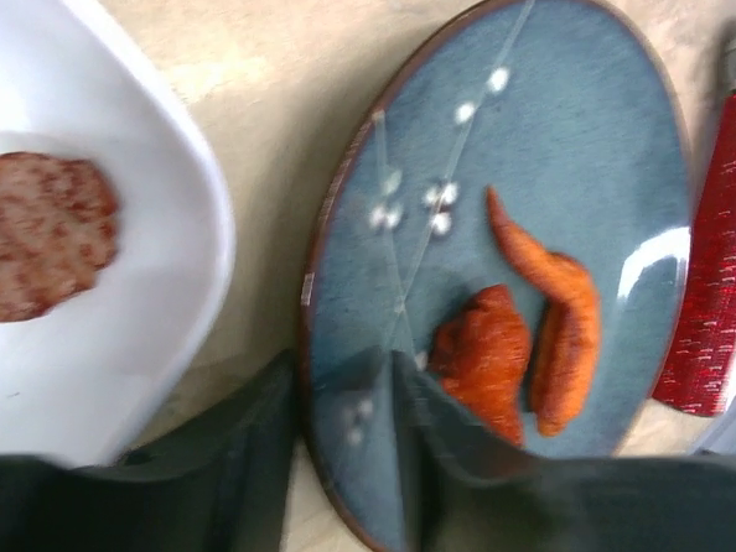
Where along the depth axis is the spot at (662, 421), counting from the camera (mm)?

Looks like 328 millimeters.

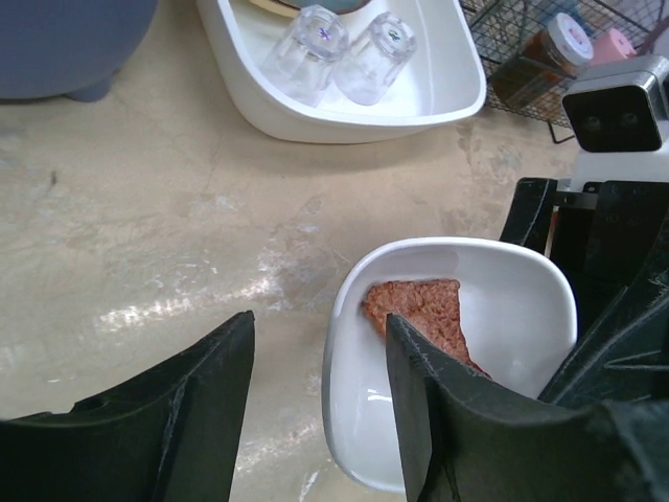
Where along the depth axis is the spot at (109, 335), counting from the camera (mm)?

Looks like 262 millimeters.

